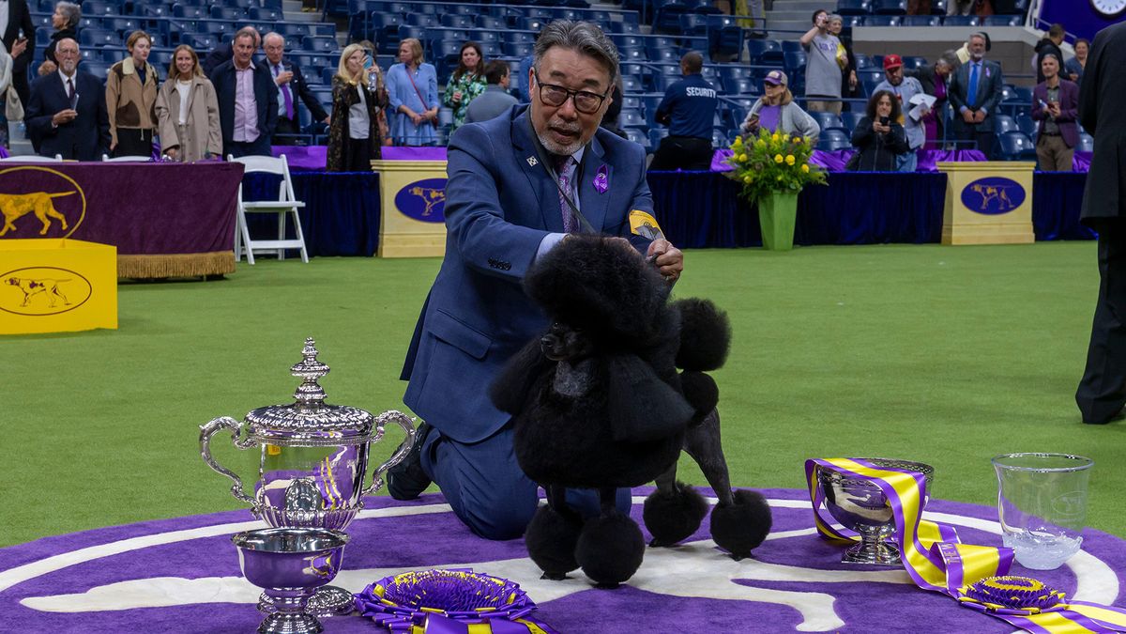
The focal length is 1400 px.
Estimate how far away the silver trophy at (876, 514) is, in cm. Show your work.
Edge pixels: (814, 471), (933, 471)
True span: about 26.3 cm
Apparent span = 933 - 814 = 119 px
Depth = focal length * true span / apparent span = 1400 * 26.3 / 119 = 309.4 cm
